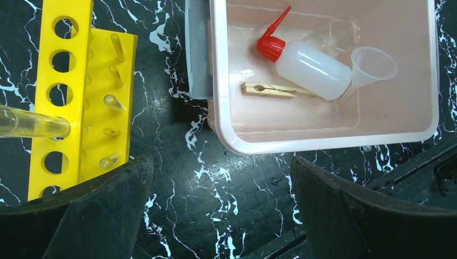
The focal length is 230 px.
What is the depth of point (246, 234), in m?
0.367
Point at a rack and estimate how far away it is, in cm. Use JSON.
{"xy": [105, 81], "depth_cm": 29.6}
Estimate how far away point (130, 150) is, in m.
0.317
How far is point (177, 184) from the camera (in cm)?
33.6
